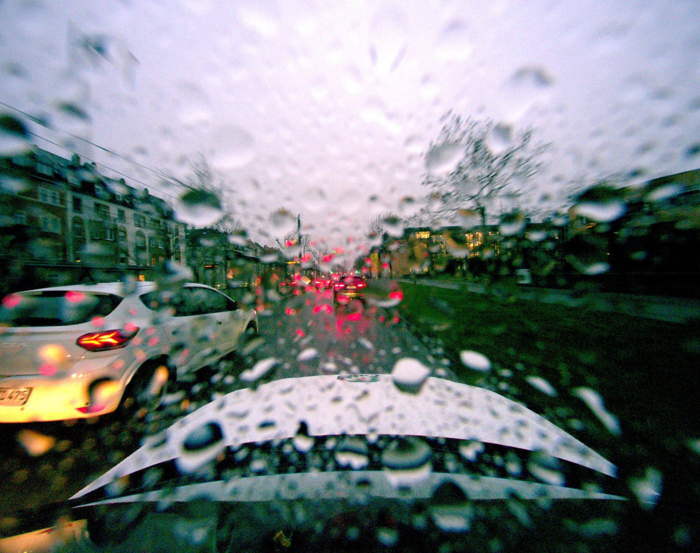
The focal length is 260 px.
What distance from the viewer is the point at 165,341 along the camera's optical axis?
3.06 meters

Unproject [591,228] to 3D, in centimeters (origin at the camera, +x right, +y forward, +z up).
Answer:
(1545, 1707, 302)

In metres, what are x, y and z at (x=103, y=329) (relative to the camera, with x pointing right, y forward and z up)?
(-2.31, 2.40, -0.50)

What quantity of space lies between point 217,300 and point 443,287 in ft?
60.5

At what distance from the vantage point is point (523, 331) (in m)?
5.69

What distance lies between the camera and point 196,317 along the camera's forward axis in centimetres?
374

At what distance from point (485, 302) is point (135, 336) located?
1115 cm

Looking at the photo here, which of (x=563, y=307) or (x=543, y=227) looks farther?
(x=543, y=227)

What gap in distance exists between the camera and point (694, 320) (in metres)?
5.91

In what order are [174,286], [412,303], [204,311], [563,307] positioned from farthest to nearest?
[412,303], [563,307], [204,311], [174,286]

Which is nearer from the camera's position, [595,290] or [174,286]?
[174,286]

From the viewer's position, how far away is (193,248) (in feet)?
248

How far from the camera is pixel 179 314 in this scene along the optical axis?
329 centimetres

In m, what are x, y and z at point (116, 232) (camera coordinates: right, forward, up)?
(-37.61, 41.27, 6.53)

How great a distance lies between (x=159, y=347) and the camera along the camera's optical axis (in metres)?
2.97

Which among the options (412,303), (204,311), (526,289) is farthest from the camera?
(526,289)

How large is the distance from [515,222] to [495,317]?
77.8 feet

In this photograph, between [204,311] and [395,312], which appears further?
[395,312]

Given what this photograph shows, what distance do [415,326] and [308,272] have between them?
106ft

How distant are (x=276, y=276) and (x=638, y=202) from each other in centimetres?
2589

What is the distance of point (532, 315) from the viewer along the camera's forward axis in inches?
299

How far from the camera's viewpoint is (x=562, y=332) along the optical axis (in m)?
5.53

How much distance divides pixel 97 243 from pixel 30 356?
168 feet
